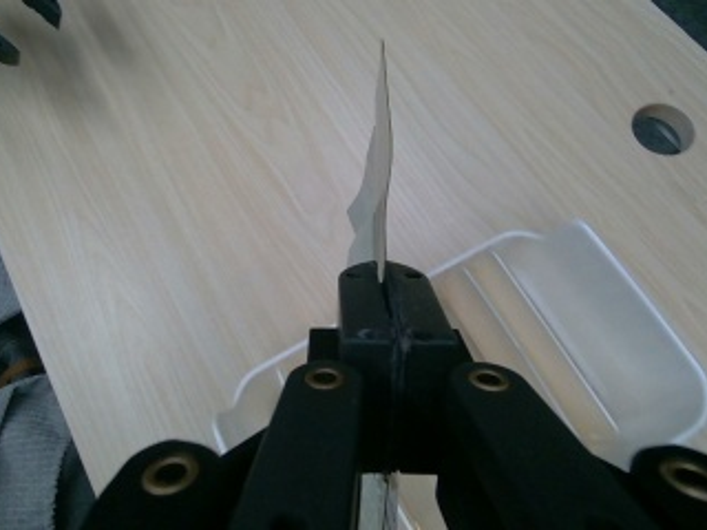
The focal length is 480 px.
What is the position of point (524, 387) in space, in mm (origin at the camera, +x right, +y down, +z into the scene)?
(25, 18, 71)

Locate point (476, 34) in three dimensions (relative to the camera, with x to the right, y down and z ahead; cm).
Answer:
(11.0, -20.8, 43.6)

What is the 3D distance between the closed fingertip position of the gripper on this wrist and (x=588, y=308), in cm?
24.0

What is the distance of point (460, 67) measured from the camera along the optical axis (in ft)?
1.40

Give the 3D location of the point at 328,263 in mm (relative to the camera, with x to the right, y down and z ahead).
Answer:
(-20, -1, 370)

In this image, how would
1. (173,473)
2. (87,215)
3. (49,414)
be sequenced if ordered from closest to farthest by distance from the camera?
1. (173,473)
2. (87,215)
3. (49,414)

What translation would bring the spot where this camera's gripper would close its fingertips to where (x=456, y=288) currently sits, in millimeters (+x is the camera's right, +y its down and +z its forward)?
(70, 10, 235)

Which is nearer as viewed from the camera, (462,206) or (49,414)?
(462,206)

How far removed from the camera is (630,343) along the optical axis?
28.7 cm

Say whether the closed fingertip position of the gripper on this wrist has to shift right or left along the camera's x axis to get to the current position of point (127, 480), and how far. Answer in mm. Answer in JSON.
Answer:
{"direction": "left", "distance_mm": 30}

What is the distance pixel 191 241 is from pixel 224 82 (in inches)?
6.01

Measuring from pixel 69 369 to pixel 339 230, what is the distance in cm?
22.9

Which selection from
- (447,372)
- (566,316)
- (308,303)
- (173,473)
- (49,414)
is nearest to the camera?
(173,473)

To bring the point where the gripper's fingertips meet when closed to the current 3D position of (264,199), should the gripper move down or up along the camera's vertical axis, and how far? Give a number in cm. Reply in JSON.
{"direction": "up", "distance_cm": 5.9}

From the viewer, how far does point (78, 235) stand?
0.38 meters

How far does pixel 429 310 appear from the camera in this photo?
0.09m

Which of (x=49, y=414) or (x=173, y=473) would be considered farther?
(x=49, y=414)

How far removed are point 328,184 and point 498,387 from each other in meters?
0.33

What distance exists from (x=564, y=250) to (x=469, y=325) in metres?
0.08

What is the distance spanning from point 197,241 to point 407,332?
0.33 meters

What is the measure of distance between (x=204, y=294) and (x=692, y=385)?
0.31 m

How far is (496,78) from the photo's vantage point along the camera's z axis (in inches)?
16.61

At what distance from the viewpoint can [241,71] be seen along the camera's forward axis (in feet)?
1.40

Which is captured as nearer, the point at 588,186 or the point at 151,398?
the point at 151,398

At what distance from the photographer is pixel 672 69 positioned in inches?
16.67

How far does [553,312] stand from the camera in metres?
0.34

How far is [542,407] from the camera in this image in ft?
0.22
